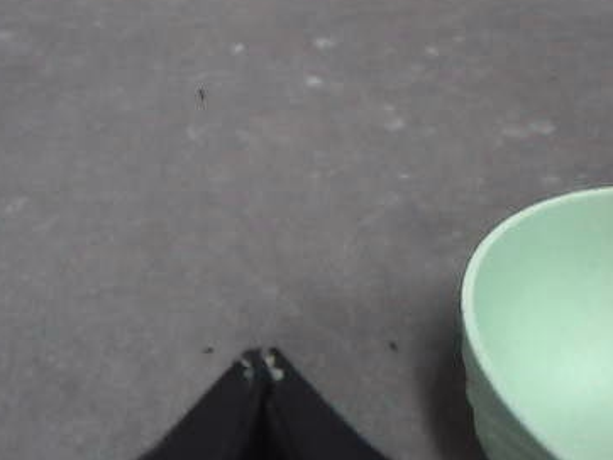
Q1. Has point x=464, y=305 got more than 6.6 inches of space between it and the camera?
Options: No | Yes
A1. Yes

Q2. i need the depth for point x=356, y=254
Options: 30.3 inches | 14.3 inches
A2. 14.3 inches

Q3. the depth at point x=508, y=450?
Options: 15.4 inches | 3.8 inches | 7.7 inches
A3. 7.7 inches

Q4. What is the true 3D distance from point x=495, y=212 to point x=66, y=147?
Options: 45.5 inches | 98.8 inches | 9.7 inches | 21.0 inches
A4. 9.7 inches

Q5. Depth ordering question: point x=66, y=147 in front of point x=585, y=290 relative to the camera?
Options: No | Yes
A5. No

